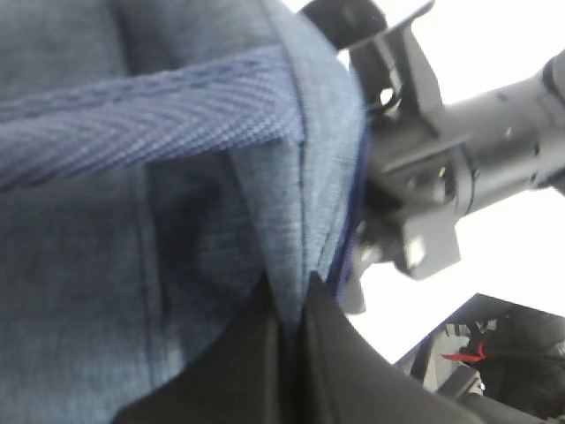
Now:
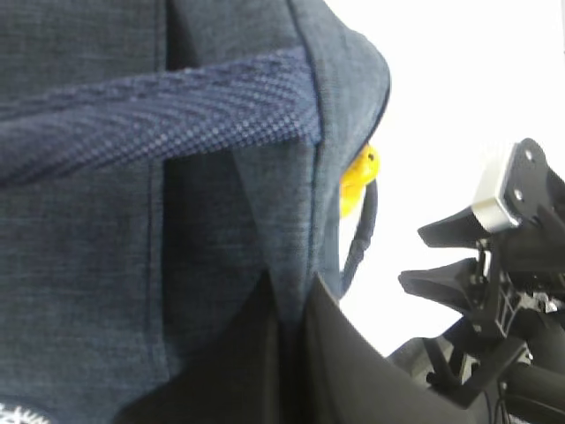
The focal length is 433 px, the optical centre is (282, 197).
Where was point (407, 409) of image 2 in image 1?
on the gripper
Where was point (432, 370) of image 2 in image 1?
hidden
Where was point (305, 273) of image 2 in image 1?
moved
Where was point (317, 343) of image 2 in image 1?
on the gripper
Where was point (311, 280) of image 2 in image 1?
on the gripper
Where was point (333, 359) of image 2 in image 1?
on the gripper
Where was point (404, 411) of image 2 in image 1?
on the gripper
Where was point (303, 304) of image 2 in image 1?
on the gripper
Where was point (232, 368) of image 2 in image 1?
on the gripper
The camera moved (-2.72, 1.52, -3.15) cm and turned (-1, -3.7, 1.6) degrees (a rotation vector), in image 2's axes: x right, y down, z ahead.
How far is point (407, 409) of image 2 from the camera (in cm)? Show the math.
Same point in image 1: it moves with the camera, so can't triangulate
Estimated depth ≈ 5.9 cm
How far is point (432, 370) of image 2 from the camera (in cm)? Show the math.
Same point in image 1: hidden, so can't triangulate
Estimated depth ≈ 163.6 cm
